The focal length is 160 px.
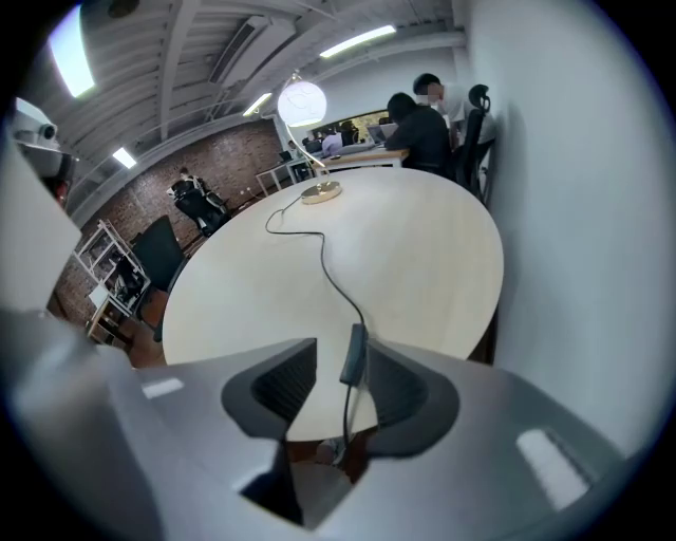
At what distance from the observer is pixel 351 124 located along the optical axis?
6.751 ft

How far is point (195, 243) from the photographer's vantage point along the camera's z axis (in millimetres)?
3271

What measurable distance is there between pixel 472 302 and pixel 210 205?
262.7 cm

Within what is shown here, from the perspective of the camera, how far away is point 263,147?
4159 millimetres

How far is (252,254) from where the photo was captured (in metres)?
0.367

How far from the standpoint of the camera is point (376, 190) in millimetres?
465

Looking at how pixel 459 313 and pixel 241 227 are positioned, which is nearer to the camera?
pixel 459 313

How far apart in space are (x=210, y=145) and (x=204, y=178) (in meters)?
0.961

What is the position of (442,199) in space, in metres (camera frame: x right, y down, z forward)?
(0.253, -0.159, 0.342)

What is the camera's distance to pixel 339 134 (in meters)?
2.163

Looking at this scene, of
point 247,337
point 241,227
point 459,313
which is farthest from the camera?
point 241,227

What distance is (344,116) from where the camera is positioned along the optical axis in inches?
121.99

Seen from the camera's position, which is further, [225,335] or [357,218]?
[357,218]

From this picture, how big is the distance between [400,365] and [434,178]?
1.939 feet

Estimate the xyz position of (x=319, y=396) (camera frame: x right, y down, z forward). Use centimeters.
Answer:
(-2.1, 13.2, 12.8)

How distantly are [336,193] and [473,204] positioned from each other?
15.79 inches

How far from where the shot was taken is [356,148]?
1203mm

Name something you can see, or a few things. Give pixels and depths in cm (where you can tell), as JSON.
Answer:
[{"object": "small dark oblong inline switch", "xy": [352, 355], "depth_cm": 14.2}, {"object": "thin black cord", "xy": [331, 280]}]
